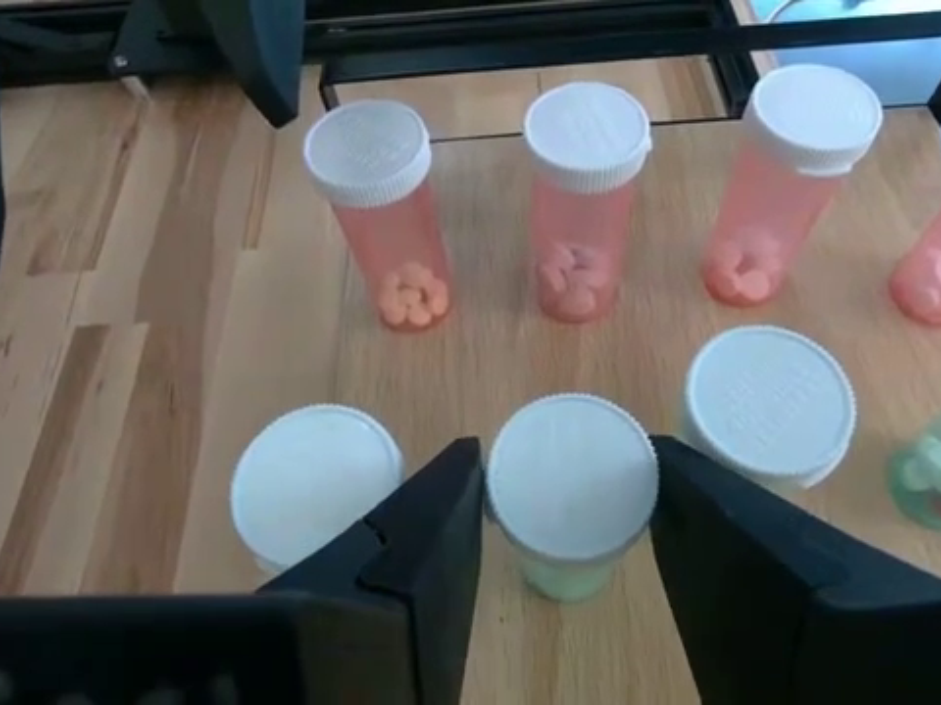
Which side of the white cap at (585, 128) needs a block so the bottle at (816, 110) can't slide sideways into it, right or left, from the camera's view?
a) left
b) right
b
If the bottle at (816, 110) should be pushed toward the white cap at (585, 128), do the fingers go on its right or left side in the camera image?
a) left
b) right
b
